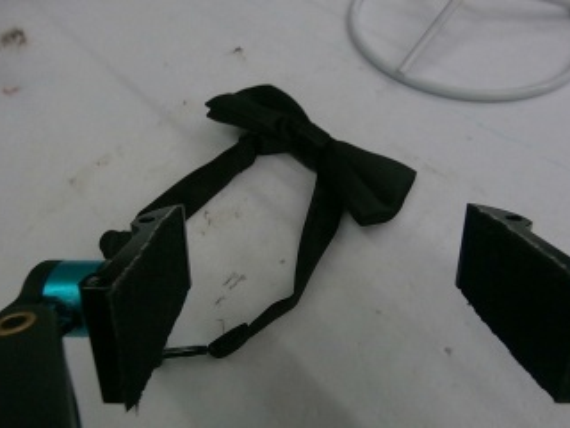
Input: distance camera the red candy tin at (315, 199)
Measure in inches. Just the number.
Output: Not in frame
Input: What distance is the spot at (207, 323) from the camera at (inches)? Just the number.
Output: 5.8
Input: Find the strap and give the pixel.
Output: (200, 189)
